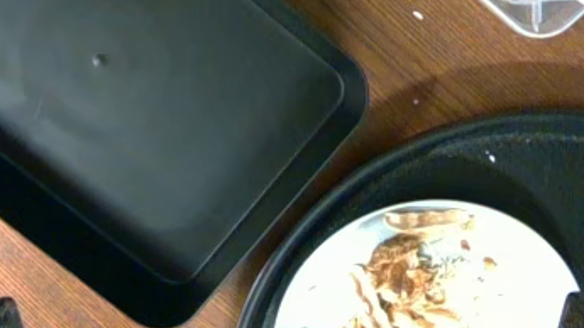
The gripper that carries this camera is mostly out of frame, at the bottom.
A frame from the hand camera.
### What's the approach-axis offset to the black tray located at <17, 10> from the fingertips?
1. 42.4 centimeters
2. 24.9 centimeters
2

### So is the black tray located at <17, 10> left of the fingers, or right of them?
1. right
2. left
2

